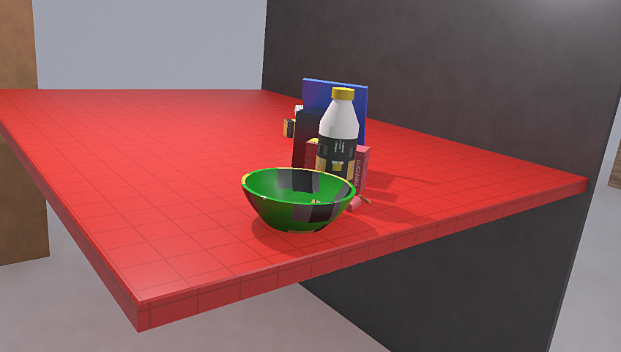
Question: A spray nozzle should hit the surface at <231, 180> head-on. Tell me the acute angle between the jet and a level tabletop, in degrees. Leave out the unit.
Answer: 90

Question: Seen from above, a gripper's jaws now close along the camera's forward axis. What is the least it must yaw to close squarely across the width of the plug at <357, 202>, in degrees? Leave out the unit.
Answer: 64

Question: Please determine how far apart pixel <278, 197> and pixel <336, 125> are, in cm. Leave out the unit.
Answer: 12

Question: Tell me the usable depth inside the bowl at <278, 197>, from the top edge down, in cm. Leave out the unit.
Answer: 5

